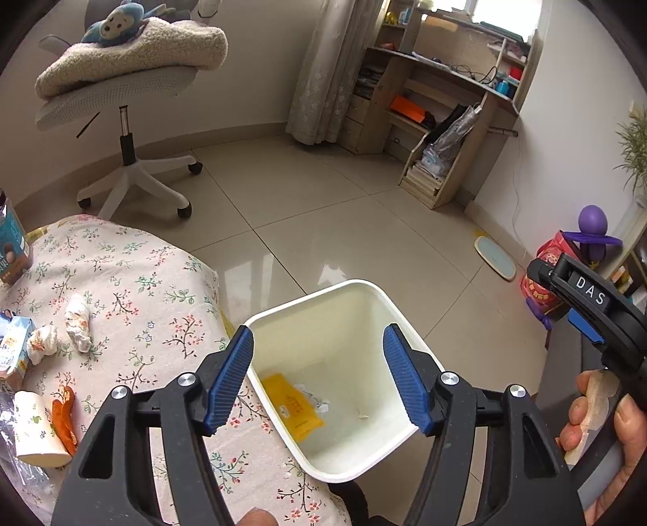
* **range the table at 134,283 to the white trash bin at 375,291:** 35.4 cm
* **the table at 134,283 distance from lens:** 27.8 cm
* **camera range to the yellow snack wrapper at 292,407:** 35.4 cm
